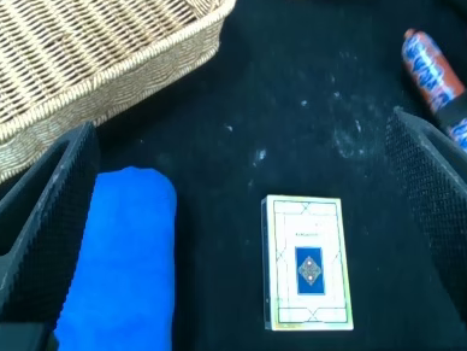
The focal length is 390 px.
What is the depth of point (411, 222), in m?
0.328
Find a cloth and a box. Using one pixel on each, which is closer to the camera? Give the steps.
Cloth: at (114, 323), depth ≈ 22.2 cm
Box: at (307, 302), depth ≈ 27.4 cm
Depths: 22.2 < 27.4
Closer: cloth
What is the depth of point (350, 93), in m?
0.366
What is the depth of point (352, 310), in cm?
29.3
